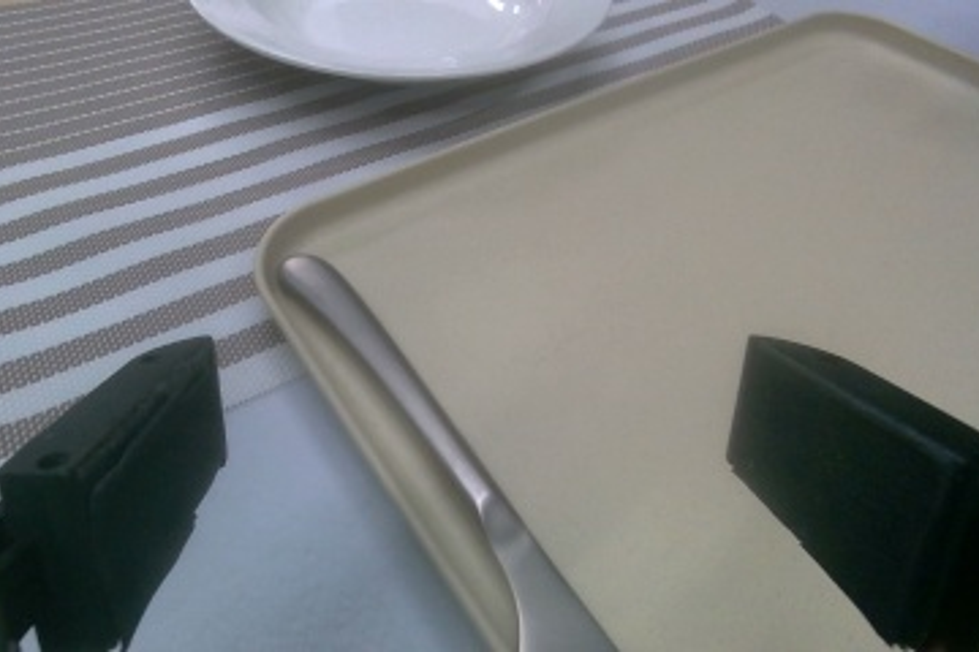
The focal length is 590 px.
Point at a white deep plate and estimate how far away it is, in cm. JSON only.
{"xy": [371, 39], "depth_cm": 30.7}
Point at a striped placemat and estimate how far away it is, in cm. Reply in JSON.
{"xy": [118, 142], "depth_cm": 25.0}
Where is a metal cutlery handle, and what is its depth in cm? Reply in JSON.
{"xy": [558, 623], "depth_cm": 14.4}
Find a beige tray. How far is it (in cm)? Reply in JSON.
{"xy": [749, 196], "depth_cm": 24.7}
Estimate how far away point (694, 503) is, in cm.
16.6
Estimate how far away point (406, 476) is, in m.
0.167
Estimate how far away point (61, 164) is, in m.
0.239
